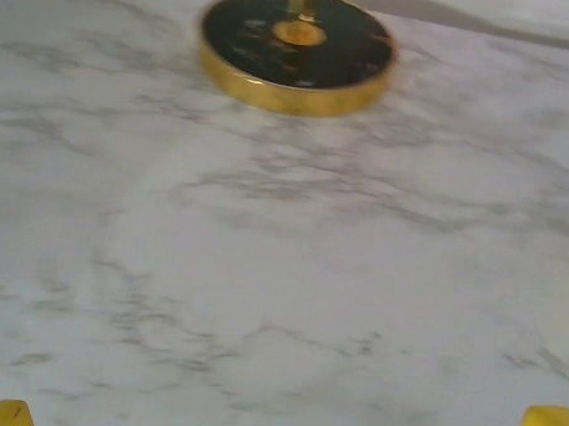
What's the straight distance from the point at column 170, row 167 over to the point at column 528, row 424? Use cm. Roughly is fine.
25 cm
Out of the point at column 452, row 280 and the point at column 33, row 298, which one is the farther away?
The point at column 452, row 280
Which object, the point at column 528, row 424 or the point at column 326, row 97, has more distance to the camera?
The point at column 326, row 97
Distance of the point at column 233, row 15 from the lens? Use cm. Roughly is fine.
39 cm
